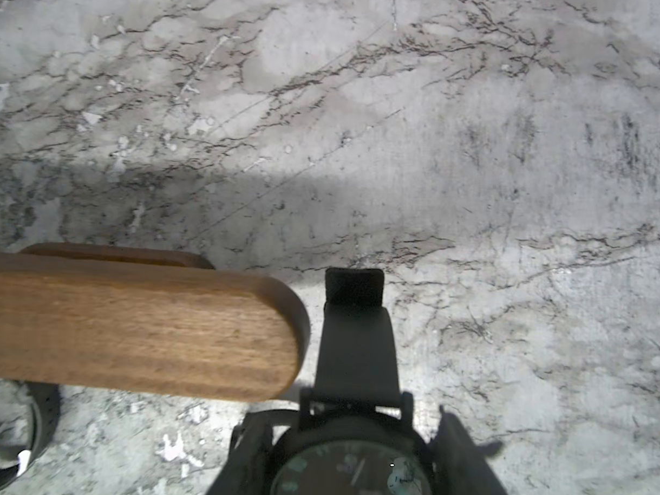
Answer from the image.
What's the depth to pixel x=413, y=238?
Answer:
approximately 228 millimeters
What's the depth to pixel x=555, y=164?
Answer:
approximately 218 millimeters
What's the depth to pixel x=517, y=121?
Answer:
approximately 220 millimeters
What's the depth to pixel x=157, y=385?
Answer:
approximately 163 millimeters
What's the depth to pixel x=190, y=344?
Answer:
approximately 157 millimeters
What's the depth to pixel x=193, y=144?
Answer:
approximately 244 millimeters
